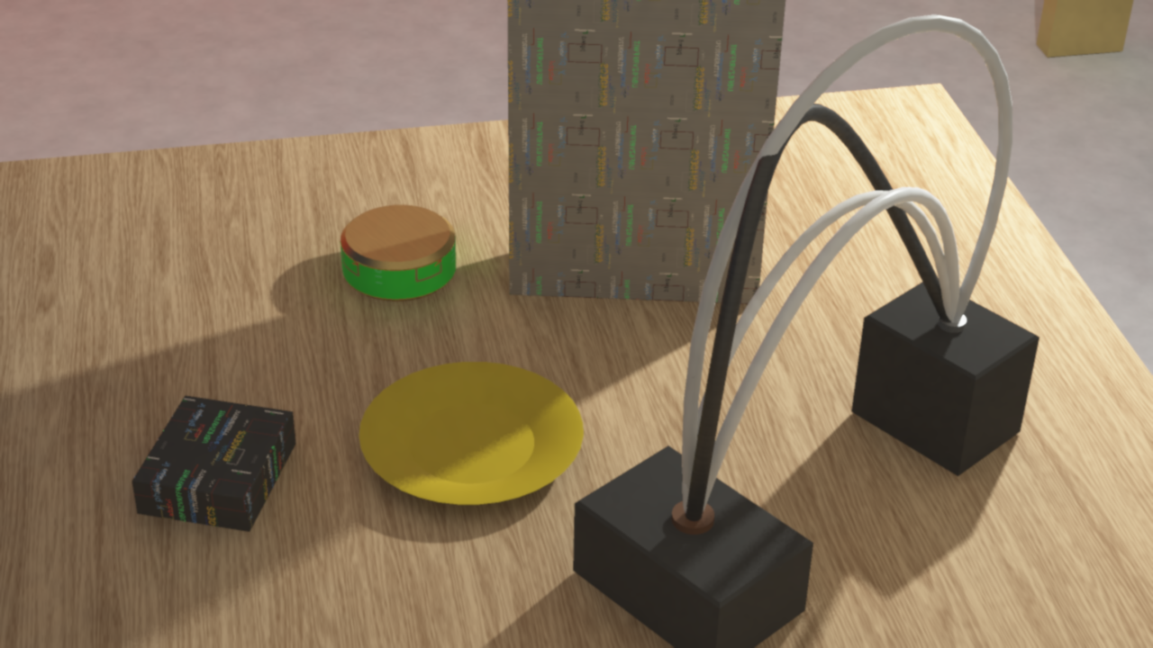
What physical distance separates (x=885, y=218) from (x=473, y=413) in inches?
15.90

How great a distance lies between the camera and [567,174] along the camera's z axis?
4.247 ft

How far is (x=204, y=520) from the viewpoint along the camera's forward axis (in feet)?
3.772

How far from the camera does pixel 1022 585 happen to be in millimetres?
1121

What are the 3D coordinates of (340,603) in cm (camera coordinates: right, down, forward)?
(-14.1, 16.7, 109.9)

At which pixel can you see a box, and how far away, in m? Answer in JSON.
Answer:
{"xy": [214, 463], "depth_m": 1.156}

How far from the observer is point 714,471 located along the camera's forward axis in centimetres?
104.5

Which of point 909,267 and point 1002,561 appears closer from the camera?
point 1002,561

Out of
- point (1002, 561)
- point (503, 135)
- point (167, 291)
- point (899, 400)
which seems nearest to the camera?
point (1002, 561)

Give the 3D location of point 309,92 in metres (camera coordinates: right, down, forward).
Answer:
(-0.456, -0.396, 3.144)

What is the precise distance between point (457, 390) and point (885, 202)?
0.360 meters

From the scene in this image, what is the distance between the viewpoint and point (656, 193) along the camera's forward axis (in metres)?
1.301

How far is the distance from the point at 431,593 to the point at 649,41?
39.6 centimetres

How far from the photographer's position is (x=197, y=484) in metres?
1.140

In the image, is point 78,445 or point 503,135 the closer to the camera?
point 78,445

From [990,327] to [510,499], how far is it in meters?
0.330

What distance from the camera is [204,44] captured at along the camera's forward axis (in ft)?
10.751

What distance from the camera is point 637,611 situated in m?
1.086
